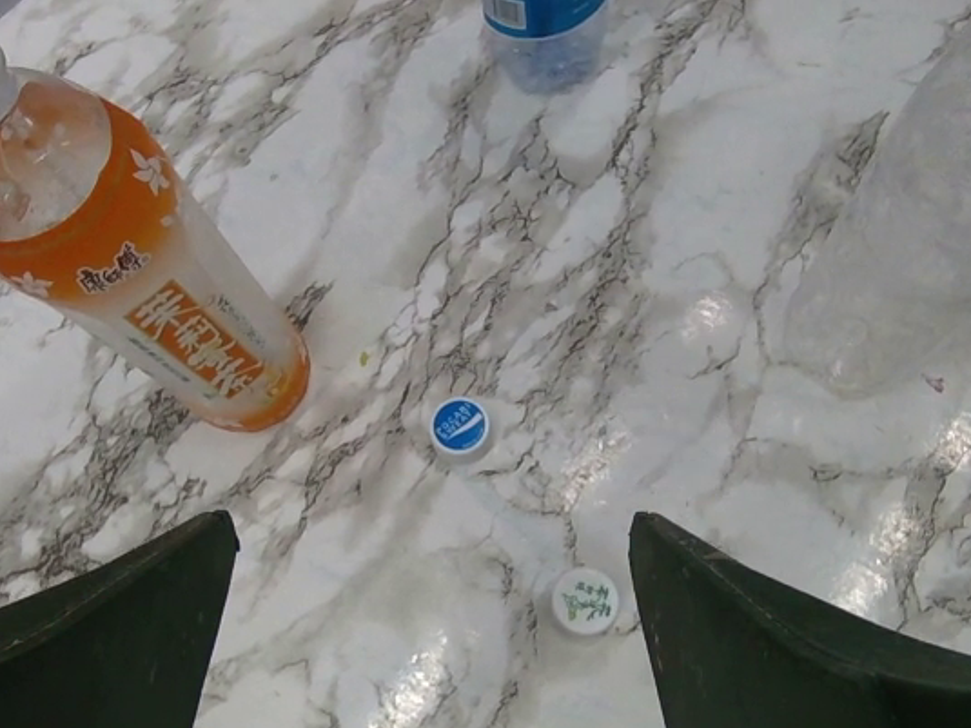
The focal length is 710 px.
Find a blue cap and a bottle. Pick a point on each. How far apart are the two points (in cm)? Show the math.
Blue cap: at (460, 423), depth ≈ 33.4 cm
Bottle: at (60, 191), depth ≈ 19.4 cm
Difference in the image plane ≈ 12.6 cm
Depth difference = 33.4 - 19.4 = 14.0 cm
Straight-line distance = √(difference in the image plane² + depth difference²) = √(12.6² + 14.0²) = 18.8 cm
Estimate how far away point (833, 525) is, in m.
0.315
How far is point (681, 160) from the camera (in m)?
0.378
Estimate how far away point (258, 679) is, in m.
0.325
